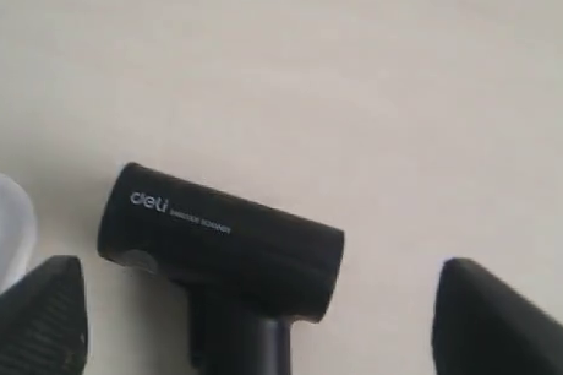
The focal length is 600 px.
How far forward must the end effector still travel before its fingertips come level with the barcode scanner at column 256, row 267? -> roughly 3.4 inches
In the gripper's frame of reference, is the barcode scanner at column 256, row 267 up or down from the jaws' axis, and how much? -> down 2.0 inches
